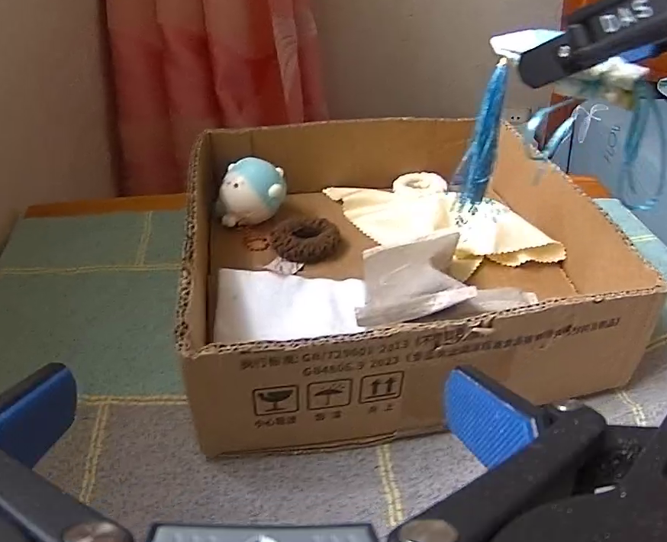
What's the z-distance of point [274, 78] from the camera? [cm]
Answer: 84.4
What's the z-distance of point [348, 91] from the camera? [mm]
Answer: 1256
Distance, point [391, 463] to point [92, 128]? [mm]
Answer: 627
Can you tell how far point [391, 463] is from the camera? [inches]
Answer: 10.9
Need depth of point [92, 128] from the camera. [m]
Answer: 0.705
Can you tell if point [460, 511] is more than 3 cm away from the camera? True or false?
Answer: true
